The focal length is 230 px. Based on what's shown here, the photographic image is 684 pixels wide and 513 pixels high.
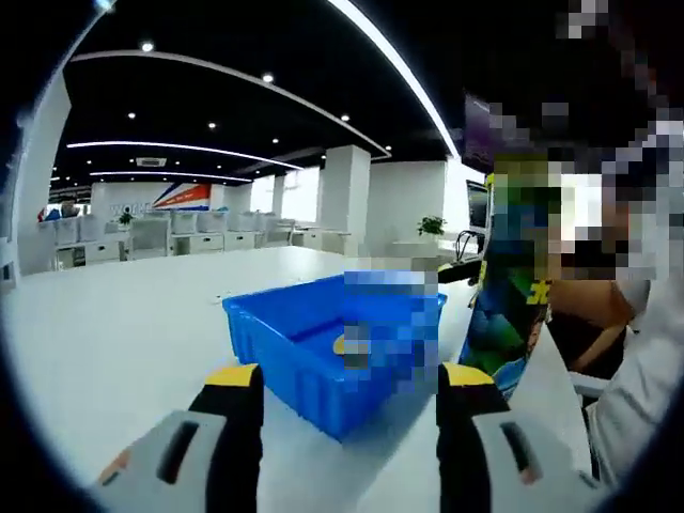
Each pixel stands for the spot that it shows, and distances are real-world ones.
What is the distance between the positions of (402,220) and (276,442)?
517.8 centimetres

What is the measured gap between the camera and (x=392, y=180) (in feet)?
16.72

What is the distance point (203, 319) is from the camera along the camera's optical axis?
0.969 ft

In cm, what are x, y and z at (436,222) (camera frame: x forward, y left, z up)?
(275.7, -113.5, 49.0)

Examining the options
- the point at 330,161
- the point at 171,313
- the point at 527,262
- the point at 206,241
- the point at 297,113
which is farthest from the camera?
the point at 330,161

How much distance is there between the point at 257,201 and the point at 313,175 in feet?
6.35

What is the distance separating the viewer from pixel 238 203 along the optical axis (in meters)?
6.29

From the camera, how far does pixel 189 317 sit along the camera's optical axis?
11.36 inches

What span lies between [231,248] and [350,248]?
270.6 centimetres

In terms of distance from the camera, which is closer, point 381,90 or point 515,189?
point 515,189

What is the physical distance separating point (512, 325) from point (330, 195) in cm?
476.9

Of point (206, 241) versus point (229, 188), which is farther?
point (229, 188)

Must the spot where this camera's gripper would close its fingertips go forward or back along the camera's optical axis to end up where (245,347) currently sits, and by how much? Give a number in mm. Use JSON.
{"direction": "forward", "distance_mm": 62}

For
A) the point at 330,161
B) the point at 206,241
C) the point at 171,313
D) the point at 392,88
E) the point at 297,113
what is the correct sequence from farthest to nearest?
the point at 330,161, the point at 297,113, the point at 392,88, the point at 206,241, the point at 171,313

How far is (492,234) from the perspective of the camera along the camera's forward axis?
13.9 centimetres

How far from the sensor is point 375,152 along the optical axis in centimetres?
482.9

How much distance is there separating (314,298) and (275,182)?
258.20 inches

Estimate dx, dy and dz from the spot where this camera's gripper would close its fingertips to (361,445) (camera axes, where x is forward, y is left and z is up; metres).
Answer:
(0.004, -0.012, -0.090)

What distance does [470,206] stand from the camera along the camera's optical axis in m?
0.88

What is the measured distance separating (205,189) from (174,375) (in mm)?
7695

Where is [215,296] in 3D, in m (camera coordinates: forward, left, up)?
(0.397, 0.273, -0.073)

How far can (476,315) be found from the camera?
15.2cm

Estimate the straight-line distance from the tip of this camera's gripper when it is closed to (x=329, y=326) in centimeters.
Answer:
20.7

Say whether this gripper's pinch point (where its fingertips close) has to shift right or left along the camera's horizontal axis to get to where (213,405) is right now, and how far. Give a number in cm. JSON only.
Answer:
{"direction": "left", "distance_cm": 5.0}

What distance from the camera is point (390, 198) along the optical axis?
5.15m

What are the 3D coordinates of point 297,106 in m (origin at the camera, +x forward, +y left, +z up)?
(3.013, 0.854, 2.540)

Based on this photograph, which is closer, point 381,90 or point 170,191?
point 381,90
